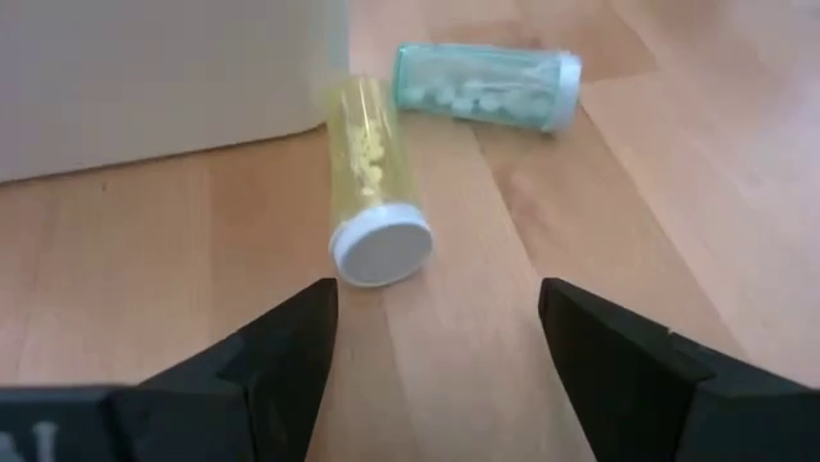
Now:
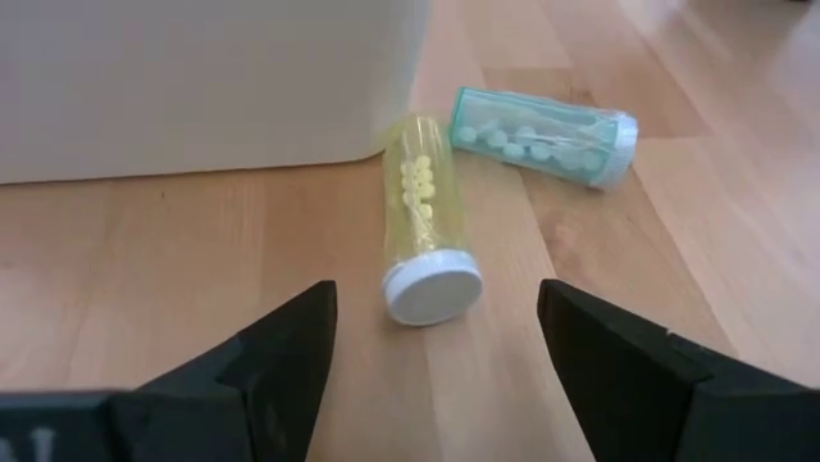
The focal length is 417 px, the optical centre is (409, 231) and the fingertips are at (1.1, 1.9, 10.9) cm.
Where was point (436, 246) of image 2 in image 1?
[381, 203]
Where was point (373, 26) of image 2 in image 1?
out of view
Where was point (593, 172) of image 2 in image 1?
[543, 117]
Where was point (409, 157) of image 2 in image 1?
[351, 119]
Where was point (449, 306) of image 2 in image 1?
[402, 262]
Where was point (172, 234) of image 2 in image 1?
[116, 224]
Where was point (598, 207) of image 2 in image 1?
[553, 153]
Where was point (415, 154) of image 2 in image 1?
[358, 117]
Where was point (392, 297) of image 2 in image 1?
[340, 257]
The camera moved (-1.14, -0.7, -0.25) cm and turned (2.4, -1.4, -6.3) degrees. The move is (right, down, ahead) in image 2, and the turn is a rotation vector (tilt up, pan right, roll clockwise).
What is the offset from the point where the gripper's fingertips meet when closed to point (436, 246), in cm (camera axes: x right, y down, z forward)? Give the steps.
Match in image 1: (381, 203)
Lens distortion: small
Without the rotation = (381, 203) rotated by (-2.4, 1.4, 6.3) degrees = (394, 218)
Disparity in x = 394 - 436 = -42 px
Pixels from centre = 394 - 409 = -15 px
Depth = (focal length · move right - pixels from centre · move ahead) / disparity = (417 · (-1.14) - (-15) · (-0.25)) / (-42) = (-475.38 - 3.75) / (-42) = -479.13 / (-42) = 11.4 cm
Right of the camera = (x - centre x) · depth / focal length = (436 - 409) · 11.4 / 417 = 0.7 cm
Down from the camera = (y - centre y) · depth / focal length = (246 - 231) · 11.4 / 417 = 0.4 cm
Offset = (right, down, depth) - fingertips = (0.7, 0.4, 11.4) - (1.1, 1.9, 10.9) = (-0.4, -1.5, 0.5) cm
Would closing now pinch that exact spot? maybe
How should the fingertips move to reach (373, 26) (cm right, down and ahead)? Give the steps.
Match in image 1: out of view, so can't triangulate
Depth by eye ≈ 11.1 cm
Right of the camera = (x - centre x) · depth / focal length = (373 - 409) · 11.1 / 417 = -1.0 cm
Down from the camera = (y - centre y) · depth / focal length = (26 - 231) · 11.1 / 417 = -5.5 cm
Offset = (right, down, depth) - fingertips = (-1.0, -5.5, 11.1) - (1.1, 1.9, 10.9) = (-2.1, -7.4, 0.2) cm
Would closing now pinch that exact spot? no
